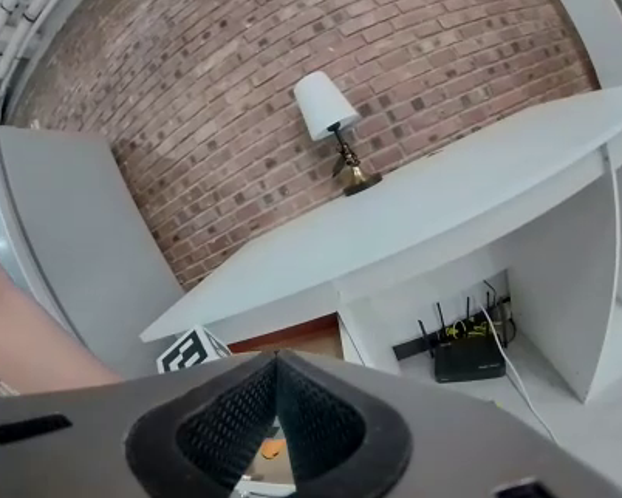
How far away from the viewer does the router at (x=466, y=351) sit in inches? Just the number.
31.0
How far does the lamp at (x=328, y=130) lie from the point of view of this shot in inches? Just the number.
26.6
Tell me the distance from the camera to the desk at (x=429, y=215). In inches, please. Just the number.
10.9
